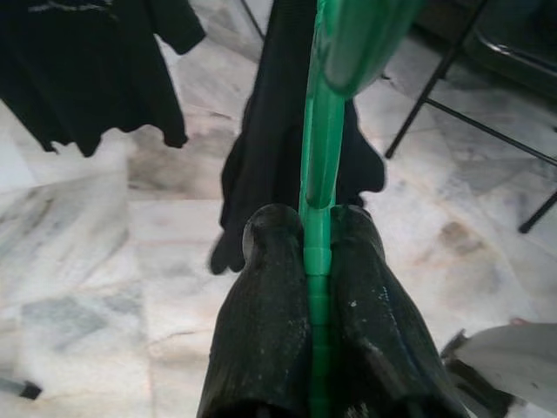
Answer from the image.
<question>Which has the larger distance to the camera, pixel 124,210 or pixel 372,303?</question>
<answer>pixel 124,210</answer>
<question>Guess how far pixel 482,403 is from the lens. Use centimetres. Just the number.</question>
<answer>37.6</answer>
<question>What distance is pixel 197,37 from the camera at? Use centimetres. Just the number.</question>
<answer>59.4</answer>
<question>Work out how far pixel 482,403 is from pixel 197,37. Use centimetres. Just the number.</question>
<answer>66.2</answer>
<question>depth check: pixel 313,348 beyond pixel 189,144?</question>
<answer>No</answer>
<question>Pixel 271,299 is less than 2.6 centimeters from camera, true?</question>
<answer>No</answer>
